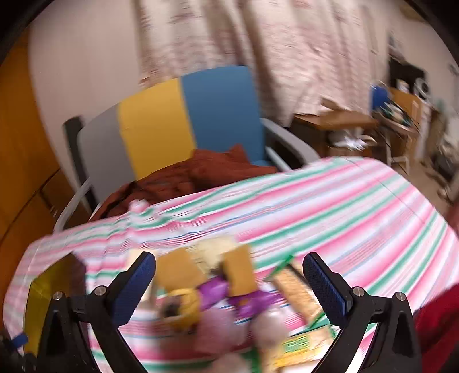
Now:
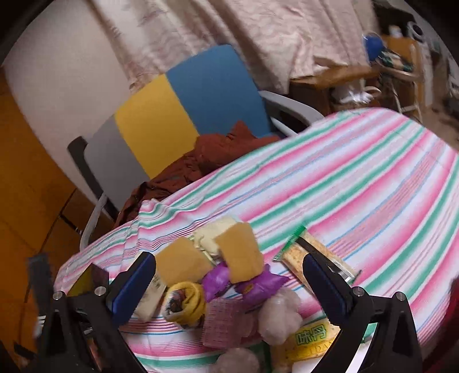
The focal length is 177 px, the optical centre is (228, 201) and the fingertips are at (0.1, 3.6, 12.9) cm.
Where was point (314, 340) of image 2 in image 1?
[298, 349]
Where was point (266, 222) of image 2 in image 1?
[258, 245]
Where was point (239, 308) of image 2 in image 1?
[232, 319]
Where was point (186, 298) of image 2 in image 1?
[185, 304]
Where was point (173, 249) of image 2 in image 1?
[174, 256]
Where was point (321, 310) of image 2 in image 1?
[302, 326]
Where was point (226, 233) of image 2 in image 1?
[235, 250]
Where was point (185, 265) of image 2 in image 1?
[182, 274]
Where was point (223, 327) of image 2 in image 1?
[217, 335]
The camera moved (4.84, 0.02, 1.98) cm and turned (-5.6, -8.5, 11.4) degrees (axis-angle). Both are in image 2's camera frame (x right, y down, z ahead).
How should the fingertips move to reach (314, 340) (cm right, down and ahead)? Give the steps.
Match in image 1: (298, 349)
Lens distortion: too large to triangulate
Depth ≈ 11.7 cm
Right of the camera ≈ 8.4 cm
Down from the camera ≈ 13.7 cm
From the fingertips = (right, down, depth) - fingertips = (8.4, 13.7, 11.7) - (0.1, 3.6, 12.9) = (8.3, 10.1, -1.2) cm
Is that point where the fingertips would close? no
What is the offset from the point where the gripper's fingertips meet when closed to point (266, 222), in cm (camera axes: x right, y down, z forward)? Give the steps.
Match in image 1: (258, 245)
Lens distortion: small
With the camera's turn undone = (258, 245) rotated by (5.6, 8.5, -11.4) degrees = (292, 219)
Shift in x = 292 - 266 = 26 px
Pixels from centre = 292 - 228 = 64 px
Depth = (focal length · move right - pixels from centre · move ahead) / shift = (177 · 4.84 - 64 · 1.98) / 26 = (856.68 - 126.72) / 26 = 729.96 / 26 = 28.1 cm
Right of the camera = (x - centre x) · depth / focal length = (266 - 228) · 28.1 / 177 = 6.0 cm
Down from the camera = (y - centre y) · depth / focal length = (222 - 201) · 28.1 / 177 = 3.3 cm
From the fingertips = (right, down, depth) - fingertips = (6.0, 3.3, 28.1) - (0.1, 3.6, 12.9) = (5.9, -0.3, 15.2) cm
Is that point where the fingertips would close? no
